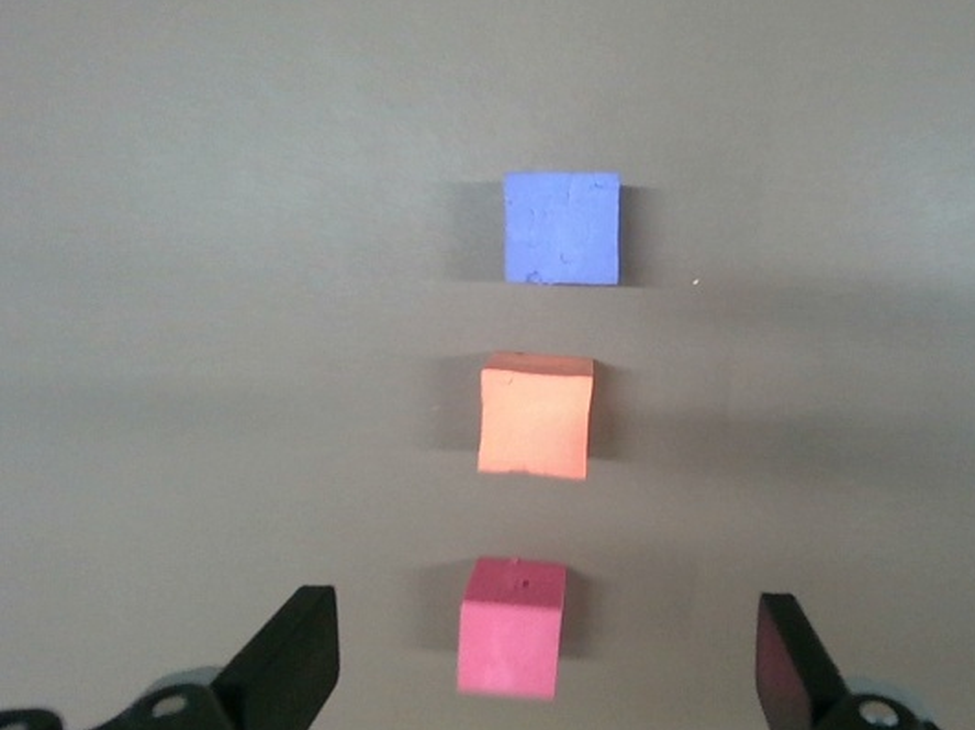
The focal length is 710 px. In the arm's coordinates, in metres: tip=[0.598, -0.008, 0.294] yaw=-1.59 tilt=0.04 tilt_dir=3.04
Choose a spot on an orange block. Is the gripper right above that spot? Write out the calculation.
Orange block: pixel (537, 397)
Going straight down, the gripper lands at: (576, 419)
Error right in the image ≈ -0.021 m
Error up in the image ≈ 0.013 m
Image right, in the arm's axes = (cos(yaw), sin(yaw)) = (cos(-1.59), sin(-1.59)) = (-0.019, -1.000)
Image up, in the arm's axes = (-sin(yaw), cos(yaw)) = (1.000, -0.019)
Move = error right × image right + error up × image up = -0.021 × (-0.019, -1.000) + 0.013 × (1.000, -0.019) = (0.013, 0.021) m
Target = tip + move = (0.598, -0.008) + (0.013, 0.021) = (0.611, 0.013) m
Distance to move = √(0.013² + 0.021²) = 0.025 m
Lined up (within 0.02 m)? 0.025 ≥ 0.02, so no
